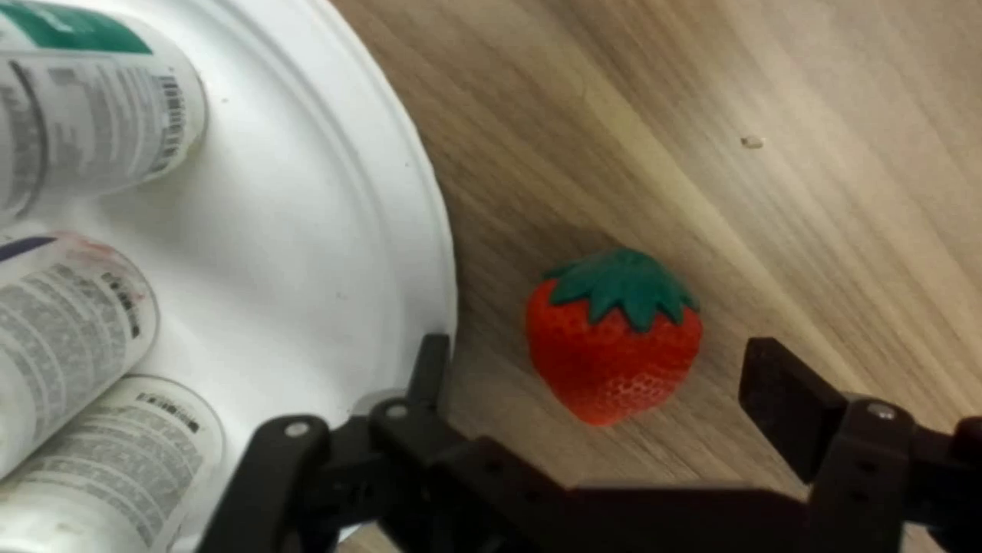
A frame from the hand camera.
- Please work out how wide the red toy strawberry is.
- 4.6 cm
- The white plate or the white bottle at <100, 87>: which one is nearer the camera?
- the white bottle
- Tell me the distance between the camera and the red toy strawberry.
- 13.8 cm
